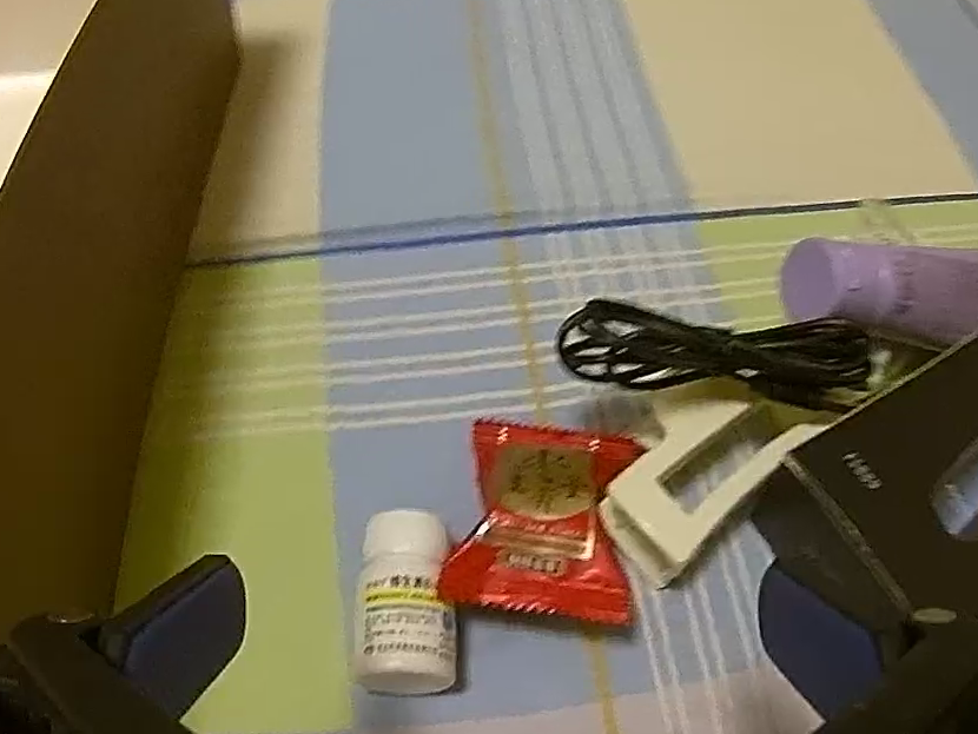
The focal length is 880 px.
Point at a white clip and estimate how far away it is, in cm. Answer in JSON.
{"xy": [693, 490], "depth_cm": 25.7}
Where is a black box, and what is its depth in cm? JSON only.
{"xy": [976, 478], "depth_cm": 22.6}
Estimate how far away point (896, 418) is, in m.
0.238
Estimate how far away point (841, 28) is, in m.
0.416
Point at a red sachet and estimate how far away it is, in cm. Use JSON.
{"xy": [540, 537], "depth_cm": 23.0}
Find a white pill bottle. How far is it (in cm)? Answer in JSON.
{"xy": [410, 620], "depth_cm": 21.8}
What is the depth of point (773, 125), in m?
0.369
